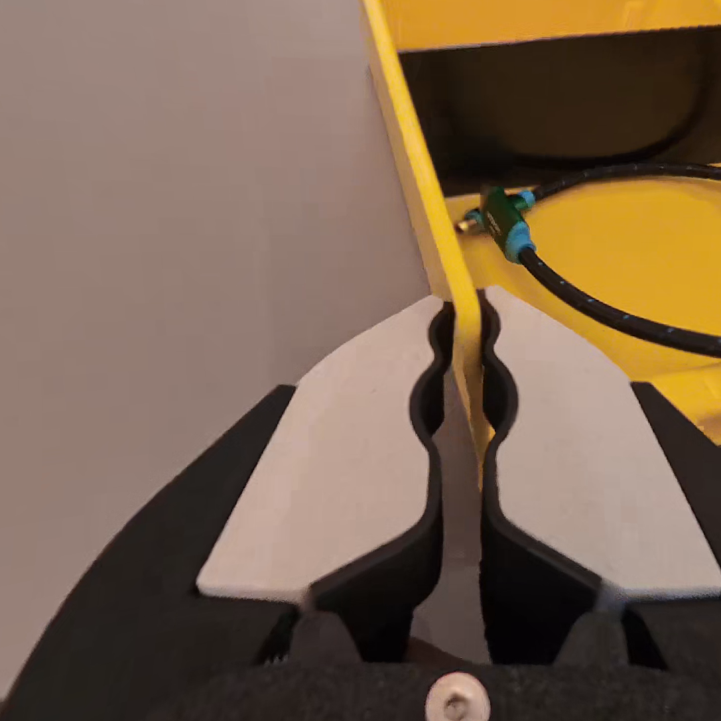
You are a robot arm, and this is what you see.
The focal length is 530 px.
Tell me the distance between the camera and pixel (x=444, y=105).
(A) 0.209 meters
(B) 0.098 meters
(A)

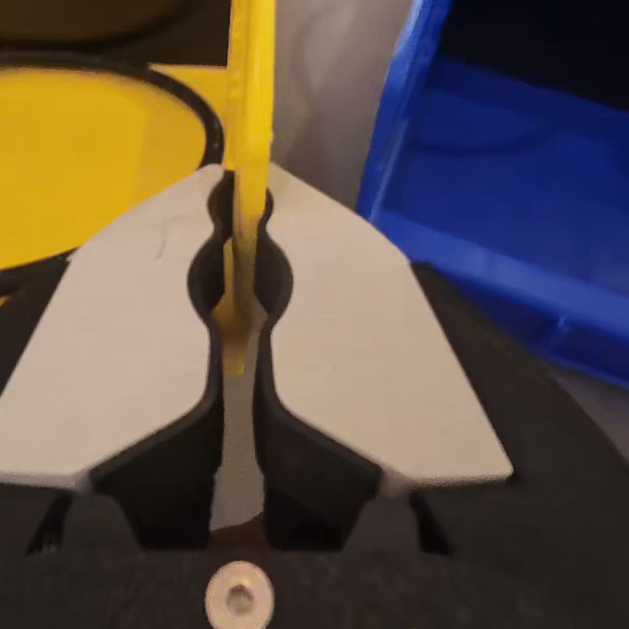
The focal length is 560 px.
Tell me the distance between the camera and pixel (x=355, y=469).
(A) 0.334 meters
(B) 0.070 meters
(C) 0.153 meters
(B)

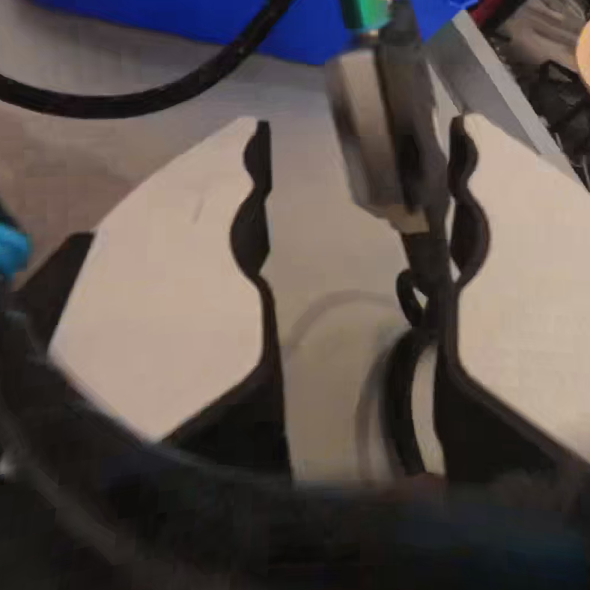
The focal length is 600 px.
Tell me the distance between the camera and pixel (x=435, y=254).
(A) 0.325 meters
(B) 0.152 meters
(B)

